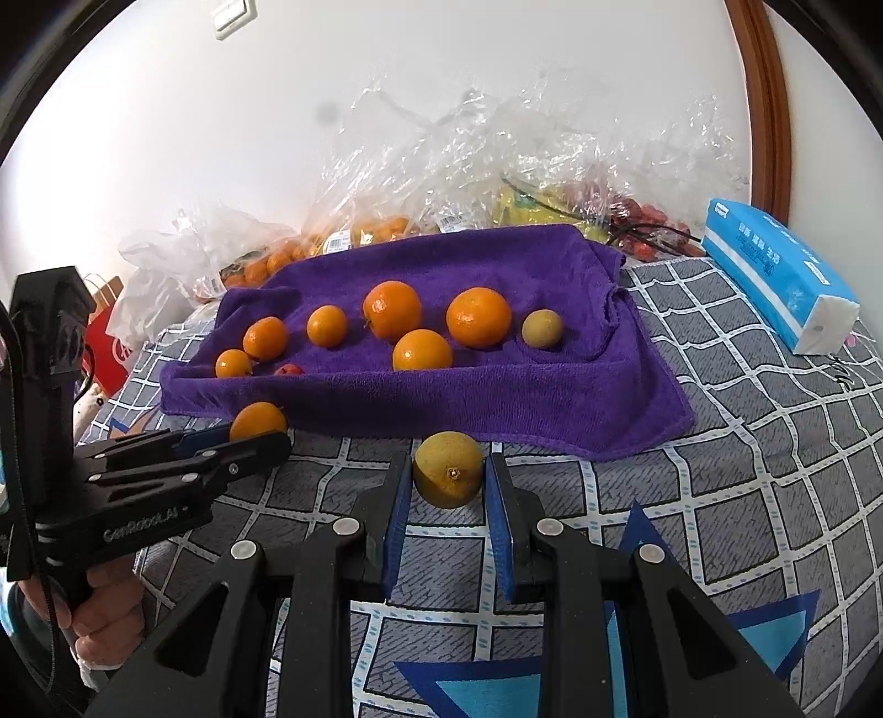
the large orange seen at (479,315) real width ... 41 millimeters
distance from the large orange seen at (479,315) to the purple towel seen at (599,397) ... 92 millimeters
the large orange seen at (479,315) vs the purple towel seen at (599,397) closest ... the purple towel
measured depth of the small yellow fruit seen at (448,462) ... 111 millimeters
